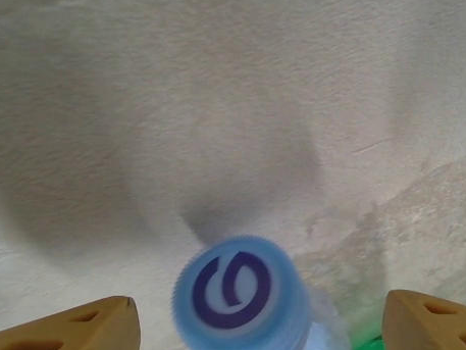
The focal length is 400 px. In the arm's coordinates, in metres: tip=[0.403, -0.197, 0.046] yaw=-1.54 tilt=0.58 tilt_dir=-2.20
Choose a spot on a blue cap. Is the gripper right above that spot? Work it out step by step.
Blue cap: pixel (241, 304)
Going straight down, the gripper lands at: (257, 309)
Offset right in the image: about -0.004 m
Offset up in the image: about 0.004 m
Image right, in the arm's axes = (cos(yaw), sin(yaw)) = (cos(-1.54), sin(-1.54)) = (0.031, -1.000)
Image up, in the arm's axes = (-sin(yaw), cos(yaw)) = (1.000, 0.031)
Move = offset right * image right + offset up * image up = -0.004 * (0.031, -1.000) + 0.004 * (1.000, 0.031) = (0.004, 0.004) m
Goal = tip + move = (0.403, -0.197) + (0.004, 0.004) = (0.407, -0.193) m
Length of the move = sqrt(0.004^2 + 0.004^2) = 0.006 m
Lined up (within 0.02 m)? 0.006 < 0.02, so yes
